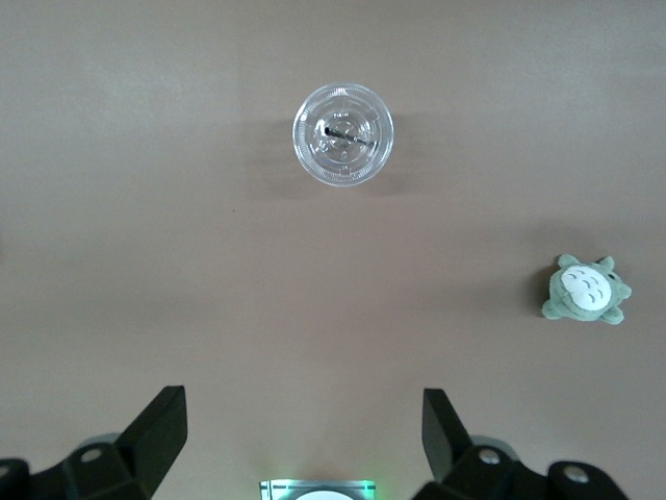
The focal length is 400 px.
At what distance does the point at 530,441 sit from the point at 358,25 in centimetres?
67.2

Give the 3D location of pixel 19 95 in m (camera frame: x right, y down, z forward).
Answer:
(-0.419, -0.207, 0.528)

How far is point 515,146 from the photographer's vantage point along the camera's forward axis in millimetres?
528

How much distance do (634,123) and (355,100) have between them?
391 mm

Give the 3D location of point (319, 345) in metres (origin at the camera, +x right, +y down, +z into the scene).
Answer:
(-0.024, 0.142, 0.613)

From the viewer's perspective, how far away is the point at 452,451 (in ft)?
0.371

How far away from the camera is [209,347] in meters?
0.619

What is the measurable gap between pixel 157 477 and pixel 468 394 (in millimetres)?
588

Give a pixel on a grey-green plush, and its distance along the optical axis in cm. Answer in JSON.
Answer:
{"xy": [586, 291], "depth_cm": 50.7}

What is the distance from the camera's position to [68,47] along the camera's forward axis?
511 mm

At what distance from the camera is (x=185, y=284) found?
59.3cm

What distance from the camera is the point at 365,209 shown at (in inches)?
21.89

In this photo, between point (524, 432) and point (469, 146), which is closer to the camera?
point (469, 146)

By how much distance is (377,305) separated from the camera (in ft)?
1.946

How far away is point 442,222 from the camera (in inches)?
21.96

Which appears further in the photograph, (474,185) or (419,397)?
(419,397)

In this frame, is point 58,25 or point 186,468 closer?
point 58,25

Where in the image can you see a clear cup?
(344, 135)

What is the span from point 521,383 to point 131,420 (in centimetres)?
63.2
